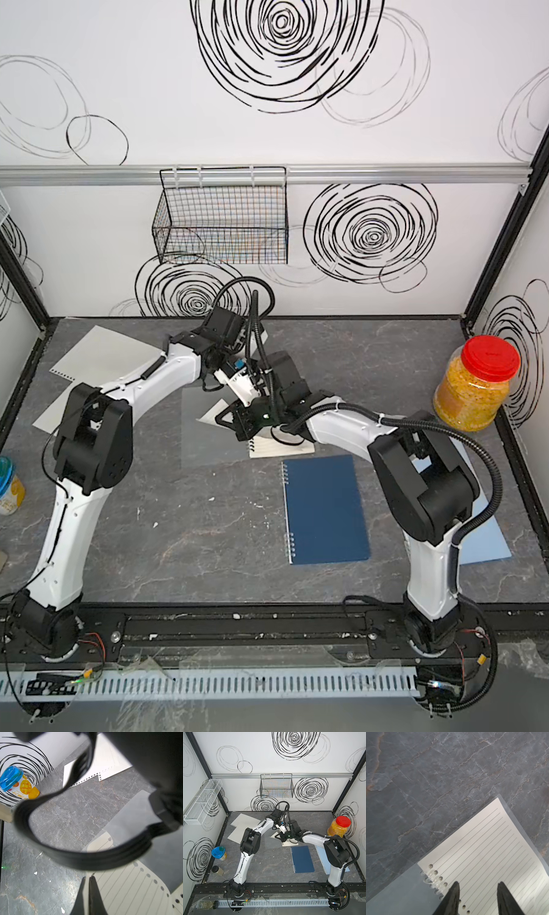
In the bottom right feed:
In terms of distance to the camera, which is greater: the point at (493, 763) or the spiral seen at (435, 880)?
The point at (493, 763)
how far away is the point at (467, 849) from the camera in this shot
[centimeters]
About 15.3 cm
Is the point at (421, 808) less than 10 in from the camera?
Yep
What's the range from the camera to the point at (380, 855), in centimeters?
About 14.6 cm
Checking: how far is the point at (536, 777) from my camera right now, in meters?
About 0.181 m
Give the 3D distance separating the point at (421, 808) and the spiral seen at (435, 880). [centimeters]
About 9.0 cm
